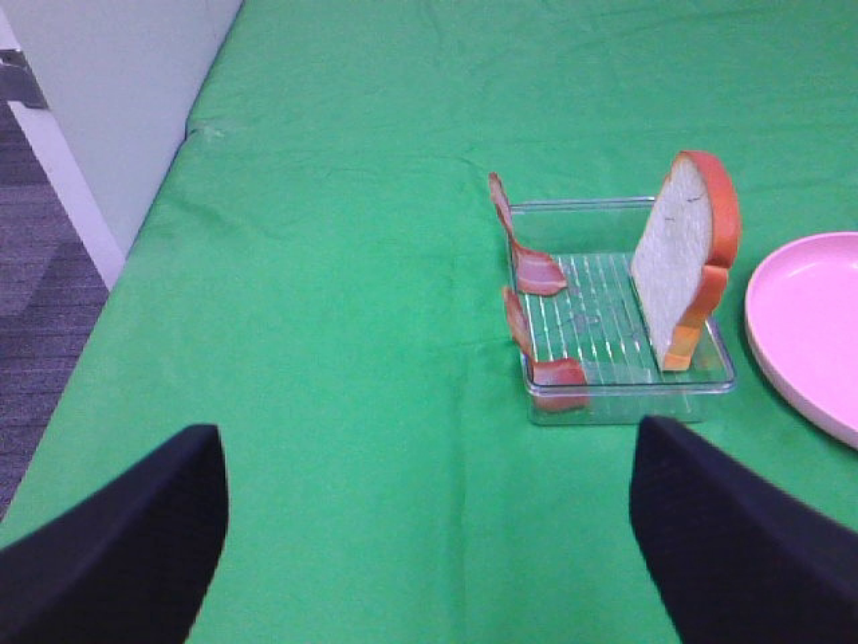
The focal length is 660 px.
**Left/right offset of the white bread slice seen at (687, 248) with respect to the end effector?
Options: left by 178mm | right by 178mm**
right by 178mm

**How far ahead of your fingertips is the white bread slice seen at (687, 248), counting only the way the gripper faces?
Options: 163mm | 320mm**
320mm

